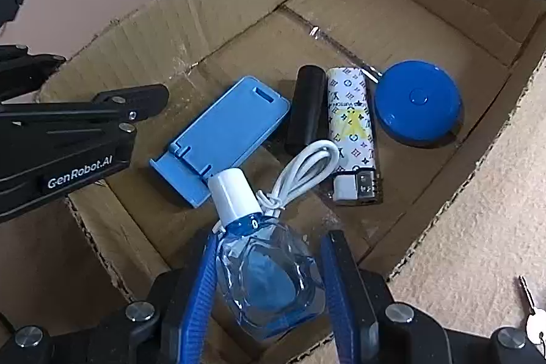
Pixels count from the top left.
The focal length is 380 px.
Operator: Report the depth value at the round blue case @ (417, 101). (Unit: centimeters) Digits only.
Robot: 19.5
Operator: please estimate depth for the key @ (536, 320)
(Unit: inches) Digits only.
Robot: 6.1
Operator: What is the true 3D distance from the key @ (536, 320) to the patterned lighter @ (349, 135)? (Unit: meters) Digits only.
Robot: 0.154
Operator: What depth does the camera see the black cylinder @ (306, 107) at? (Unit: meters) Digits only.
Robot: 0.201
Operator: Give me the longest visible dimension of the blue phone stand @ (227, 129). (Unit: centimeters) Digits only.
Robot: 7.8
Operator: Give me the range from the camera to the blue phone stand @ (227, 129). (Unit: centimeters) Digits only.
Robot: 20.3
